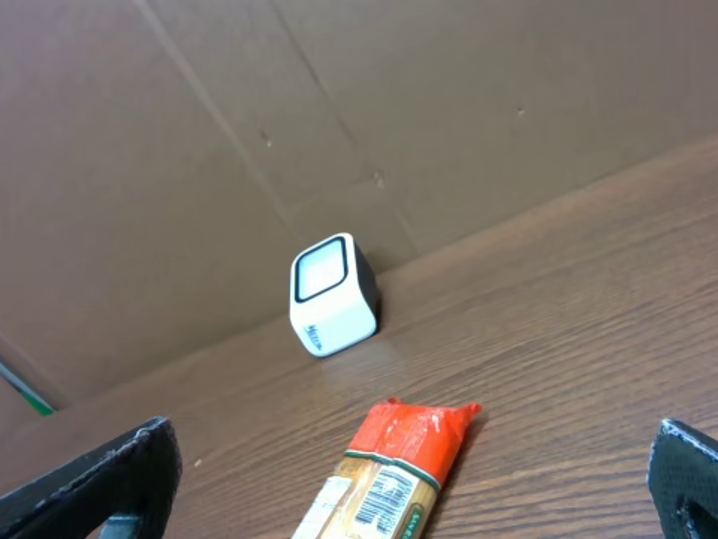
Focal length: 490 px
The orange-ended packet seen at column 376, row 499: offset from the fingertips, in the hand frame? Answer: 23 mm to the left, 179 mm down, 137 mm forward
